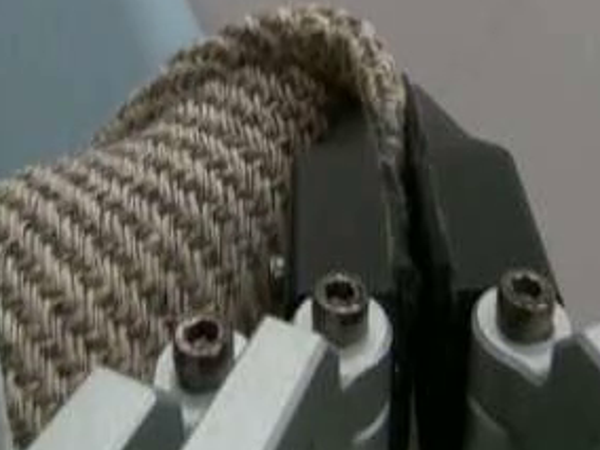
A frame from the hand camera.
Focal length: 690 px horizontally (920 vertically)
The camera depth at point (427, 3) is 73 cm.
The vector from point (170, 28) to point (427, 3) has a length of 30 cm.
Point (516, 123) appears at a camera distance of 67 cm.
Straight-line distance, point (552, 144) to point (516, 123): 4 cm.
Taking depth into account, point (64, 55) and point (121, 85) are 10 cm apart.
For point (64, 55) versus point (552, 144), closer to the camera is point (552, 144).
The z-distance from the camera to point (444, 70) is 72 cm.
